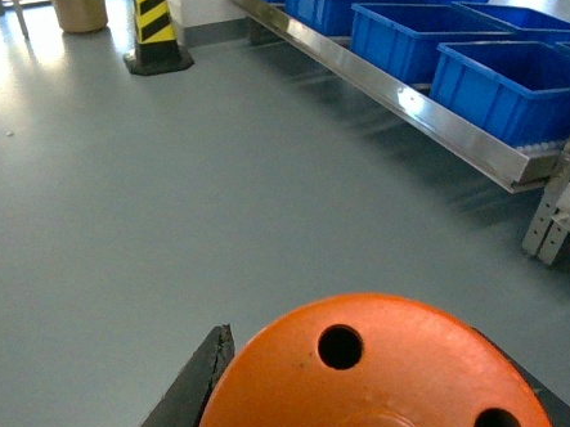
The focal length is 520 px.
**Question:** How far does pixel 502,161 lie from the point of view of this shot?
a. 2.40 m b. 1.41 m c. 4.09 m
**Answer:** b. 1.41 m

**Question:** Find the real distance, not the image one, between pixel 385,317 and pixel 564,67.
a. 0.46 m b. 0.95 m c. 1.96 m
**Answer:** c. 1.96 m

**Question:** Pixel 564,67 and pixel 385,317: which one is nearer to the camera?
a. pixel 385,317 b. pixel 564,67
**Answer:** a. pixel 385,317

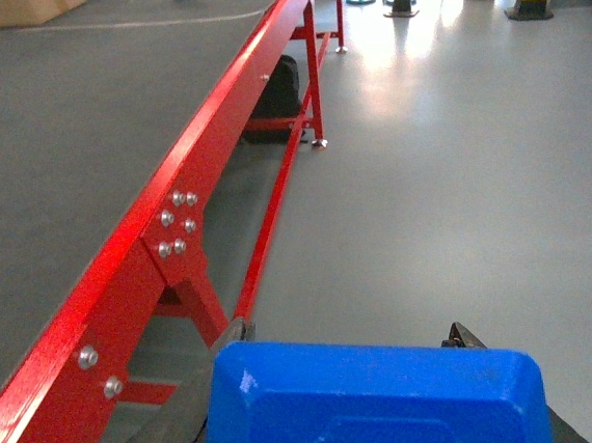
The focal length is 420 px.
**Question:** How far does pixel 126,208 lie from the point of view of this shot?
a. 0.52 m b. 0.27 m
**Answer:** a. 0.52 m

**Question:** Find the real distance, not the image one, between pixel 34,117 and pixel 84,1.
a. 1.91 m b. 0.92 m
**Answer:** b. 0.92 m

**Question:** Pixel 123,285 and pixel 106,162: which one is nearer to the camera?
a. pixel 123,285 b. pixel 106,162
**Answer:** a. pixel 123,285

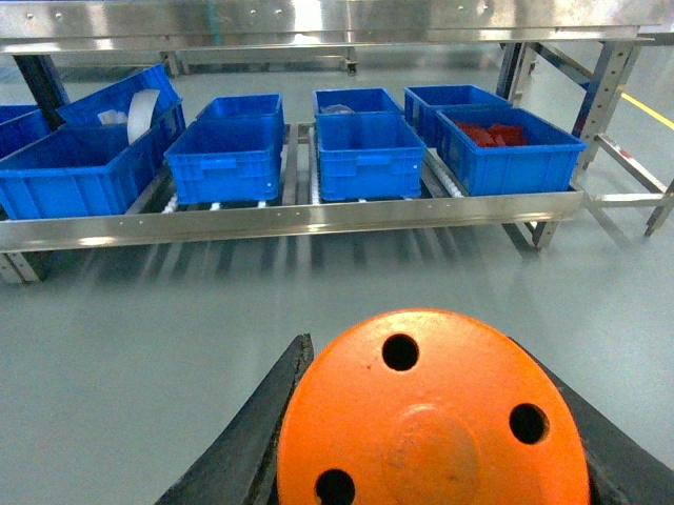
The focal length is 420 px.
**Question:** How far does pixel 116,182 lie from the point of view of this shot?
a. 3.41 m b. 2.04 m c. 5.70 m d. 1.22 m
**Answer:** d. 1.22 m

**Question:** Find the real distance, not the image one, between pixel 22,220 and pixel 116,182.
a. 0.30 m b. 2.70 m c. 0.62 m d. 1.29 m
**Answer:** a. 0.30 m

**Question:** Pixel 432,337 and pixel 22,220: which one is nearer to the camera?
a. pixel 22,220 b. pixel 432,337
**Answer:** b. pixel 432,337

